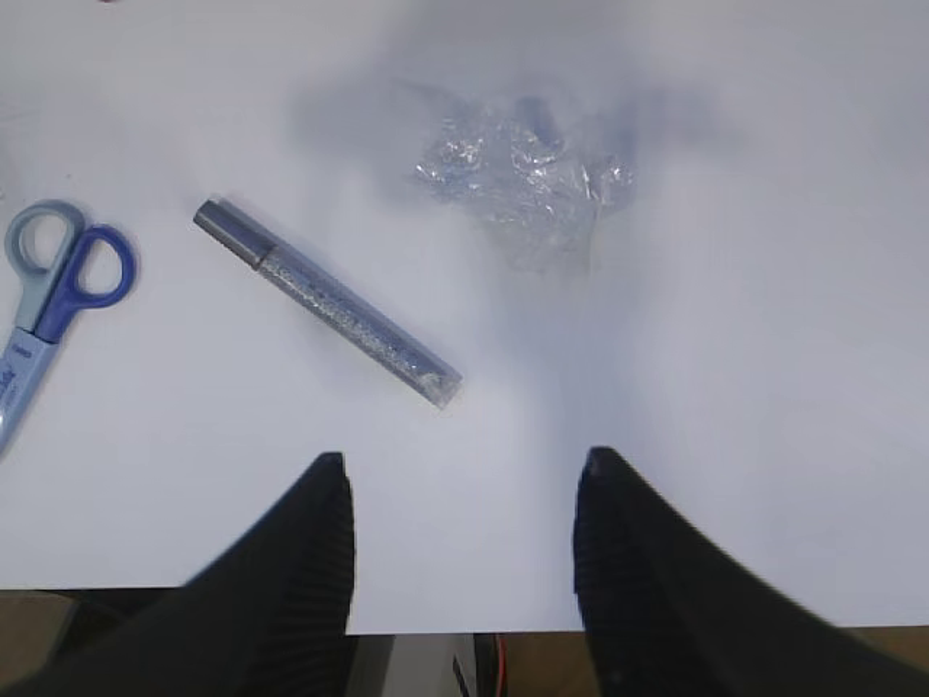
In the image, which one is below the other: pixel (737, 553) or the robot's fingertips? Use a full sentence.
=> Pixel (737, 553) appears below the robot's fingertips in the image.
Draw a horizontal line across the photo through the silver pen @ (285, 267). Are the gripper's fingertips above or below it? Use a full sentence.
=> The gripper's fingertips appear below the silver pen @ (285, 267) in the photo.
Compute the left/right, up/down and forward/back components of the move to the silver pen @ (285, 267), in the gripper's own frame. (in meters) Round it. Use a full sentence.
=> The gripper should go 0.07 m left, 0.03 m down and 0.18 m forward.
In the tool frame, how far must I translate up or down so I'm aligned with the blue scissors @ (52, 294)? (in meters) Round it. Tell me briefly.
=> The gripper should go 0.04 m down.
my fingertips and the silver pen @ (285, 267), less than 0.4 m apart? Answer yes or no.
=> yes
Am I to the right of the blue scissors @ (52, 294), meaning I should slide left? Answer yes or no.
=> yes
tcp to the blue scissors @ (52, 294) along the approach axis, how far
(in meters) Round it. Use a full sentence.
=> To be level with the blue scissors @ (52, 294), the gripper must still advance 0.19 m.
